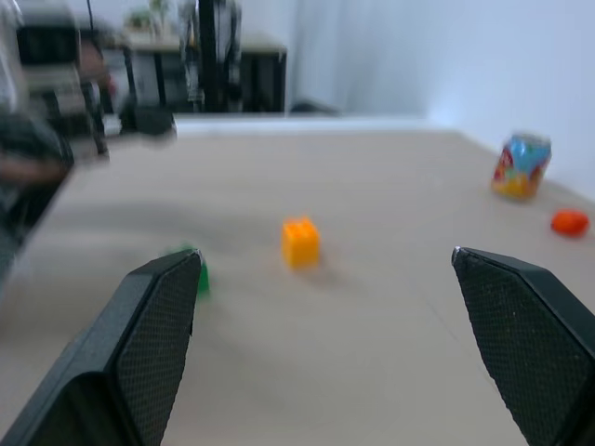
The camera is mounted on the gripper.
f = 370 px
Depth of the yellow cube at (x=301, y=242) from the viewer?
(a) 13.5 inches
(b) 7.2 inches
(c) 3.8 inches
(d) 25.3 inches
a

Where along the depth axis is the spot at pixel (x=293, y=240), counting from the camera?
(a) 13.4 inches
(b) 20.8 inches
a

Any idea how far the spot at pixel (x=174, y=386) is from the yellow cube at (x=301, y=242)?
(a) 24.2 inches
(b) 6.9 inches
(c) 10.5 inches
(d) 15.9 inches
c

I need to know: is the spot at pixel (x=174, y=386) nearer the camera than the spot at pixel (x=32, y=25) is?
(a) Yes
(b) No
a

What is the direct line distance between the spot at pixel (x=513, y=147) and the spot at pixel (x=581, y=197)?
(a) 2.6 inches
(b) 5.7 inches
b

Which of the spot at pixel (x=513, y=147) and the spot at pixel (x=46, y=59) is at the greater distance from the camera?
(a) the spot at pixel (x=46, y=59)
(b) the spot at pixel (x=513, y=147)
b

In the actual world, the spot at pixel (x=293, y=240) is how far from the spot at pixel (x=32, y=25)?
(a) 9.8 inches
(b) 5.4 inches
a

Pick the farther one: the spot at pixel (x=581, y=197) or the spot at pixel (x=381, y=276).
(a) the spot at pixel (x=581, y=197)
(b) the spot at pixel (x=381, y=276)
a

